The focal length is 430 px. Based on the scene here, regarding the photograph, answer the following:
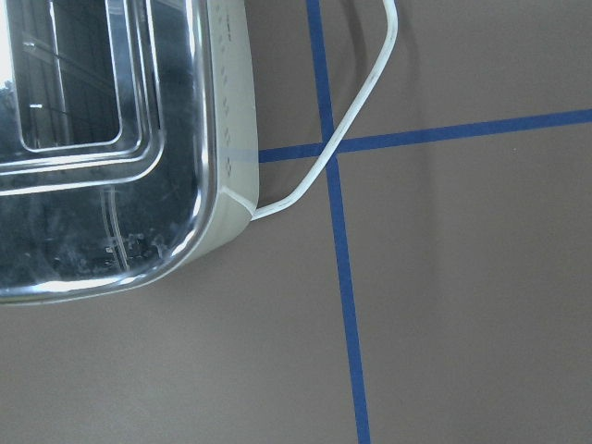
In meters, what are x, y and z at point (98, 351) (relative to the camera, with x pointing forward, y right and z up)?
(0.344, -0.158, -0.103)

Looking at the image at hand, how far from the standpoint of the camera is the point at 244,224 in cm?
30.0

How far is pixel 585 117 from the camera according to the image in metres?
0.324

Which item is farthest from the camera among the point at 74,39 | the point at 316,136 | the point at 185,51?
the point at 316,136

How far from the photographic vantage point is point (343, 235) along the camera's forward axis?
0.334 metres

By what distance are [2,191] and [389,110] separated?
0.851 ft

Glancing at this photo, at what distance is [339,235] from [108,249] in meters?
0.206

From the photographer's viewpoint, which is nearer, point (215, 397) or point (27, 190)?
point (27, 190)

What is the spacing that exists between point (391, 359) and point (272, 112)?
0.215 m

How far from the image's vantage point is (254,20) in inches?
12.88

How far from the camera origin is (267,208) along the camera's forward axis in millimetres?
329

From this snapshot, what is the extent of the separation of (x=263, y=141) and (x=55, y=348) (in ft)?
0.771

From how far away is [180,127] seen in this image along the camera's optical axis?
0.504 ft

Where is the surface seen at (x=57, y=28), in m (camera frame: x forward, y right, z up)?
(0.188, -0.105, 0.086)

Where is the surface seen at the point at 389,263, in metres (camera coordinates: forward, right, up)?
(0.335, 0.073, -0.031)

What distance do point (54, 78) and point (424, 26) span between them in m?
0.260

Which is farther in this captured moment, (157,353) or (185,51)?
(157,353)

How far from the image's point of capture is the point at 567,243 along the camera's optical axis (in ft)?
1.085

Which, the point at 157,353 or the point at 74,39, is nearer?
the point at 74,39

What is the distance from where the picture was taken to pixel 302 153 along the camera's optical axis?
0.331 m

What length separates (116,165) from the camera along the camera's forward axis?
15.4cm

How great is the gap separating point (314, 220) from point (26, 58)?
0.216m

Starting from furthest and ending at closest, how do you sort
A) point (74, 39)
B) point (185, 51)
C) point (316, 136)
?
point (316, 136) > point (74, 39) > point (185, 51)
